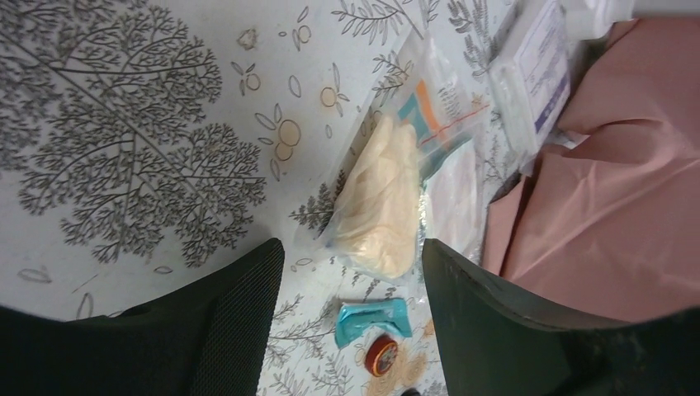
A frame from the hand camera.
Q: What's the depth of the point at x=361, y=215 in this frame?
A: Around 16.7 centimetres.
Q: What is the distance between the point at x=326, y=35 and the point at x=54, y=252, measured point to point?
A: Around 11.6 centimetres.
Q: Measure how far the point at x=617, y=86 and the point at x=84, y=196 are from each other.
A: Around 39.2 centimetres.
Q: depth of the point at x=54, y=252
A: Around 9.8 centimetres.
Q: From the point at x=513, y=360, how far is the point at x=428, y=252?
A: Around 7.4 centimetres.
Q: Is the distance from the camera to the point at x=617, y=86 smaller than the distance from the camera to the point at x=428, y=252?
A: No.
